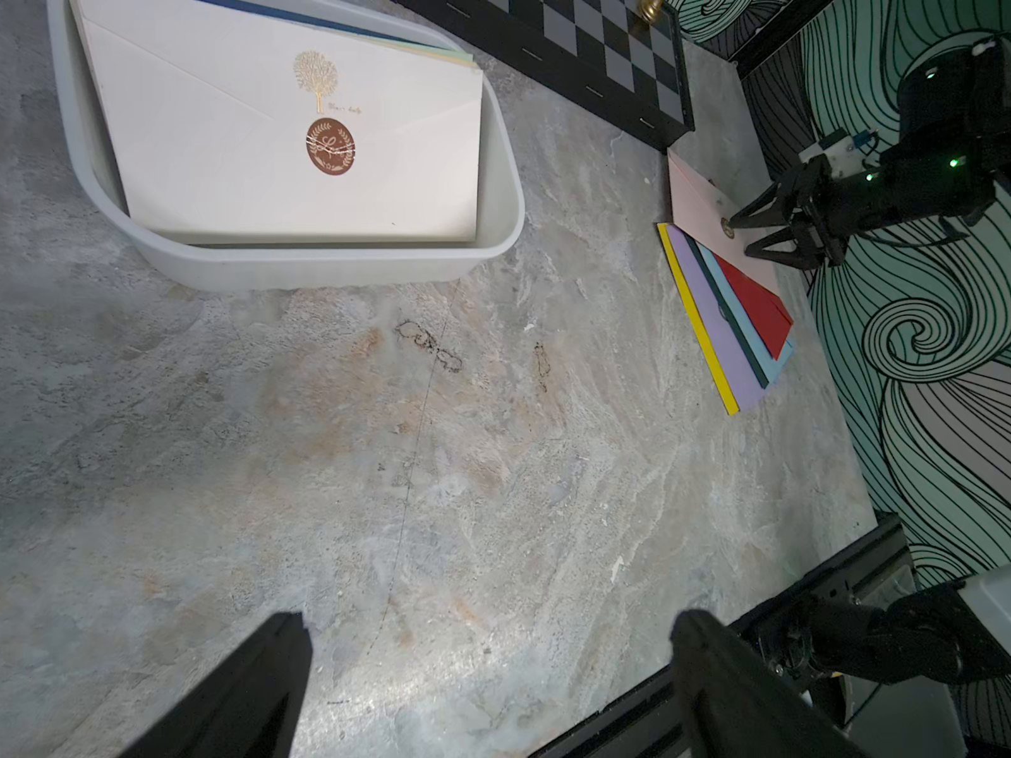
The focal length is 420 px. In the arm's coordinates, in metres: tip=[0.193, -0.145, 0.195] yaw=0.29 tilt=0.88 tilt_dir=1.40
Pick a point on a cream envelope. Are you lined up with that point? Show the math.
Cream envelope: at (247, 167)
Spot straight below the gripper: (338, 562)
Offset right in the image ≈ -0.076 m
Offset up in the image ≈ 0.205 m
Image right, in the arm's axes = (cos(yaw), sin(yaw)) = (cos(0.29), sin(0.29)) = (0.958, 0.286)
Image up, in the arm's axes = (-sin(yaw), cos(yaw)) = (-0.286, 0.958)
Move = offset right × image right + offset up × image up = -0.076 × (0.958, 0.286) + 0.205 × (-0.286, 0.958) = (-0.131, 0.175) m
Goal = tip + move = (0.193, -0.145) + (-0.131, 0.175) = (0.062, 0.030) m
Length of the move = √((-0.131)² + 0.175²) = 0.219 m
Lined up (within 0.02 m)? 0.219 ≥ 0.02, so no
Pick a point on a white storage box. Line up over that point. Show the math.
White storage box: at (318, 264)
Spot straight below the gripper: (338, 562)
Offset right in the image ≈ -0.034 m
Offset up in the image ≈ 0.155 m
Image right, in the arm's axes = (cos(yaw), sin(yaw)) = (cos(0.29), sin(0.29)) = (0.958, 0.286)
Image up, in the arm's axes = (-sin(yaw), cos(yaw)) = (-0.286, 0.958)
Move = offset right × image right + offset up × image up = -0.034 × (0.958, 0.286) + 0.155 × (-0.286, 0.958) = (-0.077, 0.139) m
Goal = tip + move = (0.193, -0.145) + (-0.077, 0.139) = (0.116, -0.006) m
Length of the move = √((-0.077)² + 0.139²) = 0.159 m
Lined up before moving (within 0.02 m)? 0.159 ≥ 0.02, so no
